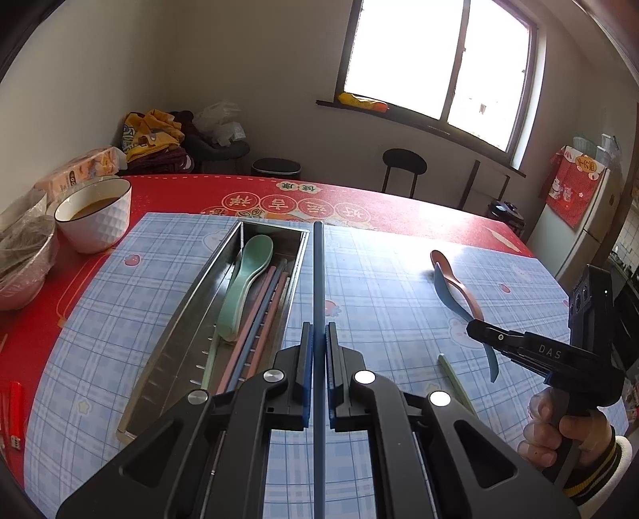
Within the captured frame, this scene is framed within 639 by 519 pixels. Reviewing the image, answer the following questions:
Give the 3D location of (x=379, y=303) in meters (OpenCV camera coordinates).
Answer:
(0.074, 0.045, 0.288)

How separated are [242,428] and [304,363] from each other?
0.123 ft

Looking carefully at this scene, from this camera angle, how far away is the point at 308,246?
1.171 ft

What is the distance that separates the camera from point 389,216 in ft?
1.622

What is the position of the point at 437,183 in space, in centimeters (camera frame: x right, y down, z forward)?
(73.0, -50.2, 131.0)

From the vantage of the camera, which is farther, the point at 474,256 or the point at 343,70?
the point at 343,70

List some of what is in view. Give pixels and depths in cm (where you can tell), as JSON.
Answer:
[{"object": "foil-covered bowl", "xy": [24, 260]}, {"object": "red tablecloth", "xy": [180, 196], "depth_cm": 42.4}, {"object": "green spoon", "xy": [246, 280], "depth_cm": 24.4}, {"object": "steel utensil tray", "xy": [176, 339], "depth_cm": 17.3}, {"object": "blue chopstick", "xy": [318, 280], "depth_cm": 13.6}, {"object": "white bowl", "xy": [96, 212]}]

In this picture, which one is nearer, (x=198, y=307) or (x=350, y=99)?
(x=198, y=307)

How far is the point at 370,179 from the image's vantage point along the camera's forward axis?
127.5 cm

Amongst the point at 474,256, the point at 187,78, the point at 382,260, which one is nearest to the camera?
the point at 382,260

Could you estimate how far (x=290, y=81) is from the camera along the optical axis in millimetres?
935

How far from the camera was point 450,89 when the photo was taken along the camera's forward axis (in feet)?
3.443

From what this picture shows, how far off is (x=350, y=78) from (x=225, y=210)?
1.163 m

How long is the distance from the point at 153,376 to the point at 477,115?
1902 mm

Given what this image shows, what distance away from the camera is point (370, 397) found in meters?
0.070

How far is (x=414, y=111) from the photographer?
1.143m

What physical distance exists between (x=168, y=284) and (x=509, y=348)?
35.5cm

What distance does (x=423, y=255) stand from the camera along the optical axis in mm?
393
